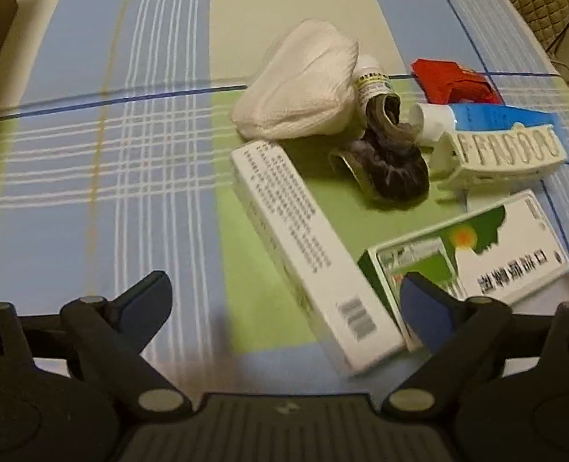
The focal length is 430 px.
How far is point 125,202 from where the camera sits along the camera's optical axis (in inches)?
9.73

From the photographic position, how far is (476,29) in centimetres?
32.5

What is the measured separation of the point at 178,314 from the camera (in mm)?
225

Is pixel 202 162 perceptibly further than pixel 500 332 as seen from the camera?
Yes

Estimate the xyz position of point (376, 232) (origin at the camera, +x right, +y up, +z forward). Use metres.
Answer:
(0.054, -0.001, 0.250)

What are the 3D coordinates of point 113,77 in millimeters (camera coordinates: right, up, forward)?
(-127, 109, 282)

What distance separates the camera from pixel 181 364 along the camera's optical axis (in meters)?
0.214

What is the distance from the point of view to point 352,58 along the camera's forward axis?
21.8 cm

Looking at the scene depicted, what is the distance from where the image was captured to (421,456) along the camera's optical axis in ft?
0.171

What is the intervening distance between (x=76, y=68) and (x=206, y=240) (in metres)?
0.177

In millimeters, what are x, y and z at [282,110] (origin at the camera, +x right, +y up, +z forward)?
(-1, 62, 214)

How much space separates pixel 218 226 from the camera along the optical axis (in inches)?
9.70

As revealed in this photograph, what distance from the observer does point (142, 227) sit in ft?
0.795

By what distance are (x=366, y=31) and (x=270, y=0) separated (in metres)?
0.086

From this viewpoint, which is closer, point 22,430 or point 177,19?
point 22,430

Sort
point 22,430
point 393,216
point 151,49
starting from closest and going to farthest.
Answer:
point 22,430 < point 393,216 < point 151,49

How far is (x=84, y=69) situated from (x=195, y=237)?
0.165 metres

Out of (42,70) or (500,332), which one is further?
(42,70)

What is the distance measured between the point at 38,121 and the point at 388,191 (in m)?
0.241

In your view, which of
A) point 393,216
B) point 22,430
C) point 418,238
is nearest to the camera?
point 22,430

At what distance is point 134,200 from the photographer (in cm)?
24.8

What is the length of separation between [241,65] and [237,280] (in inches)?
6.26

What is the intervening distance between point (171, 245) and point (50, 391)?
0.182 m
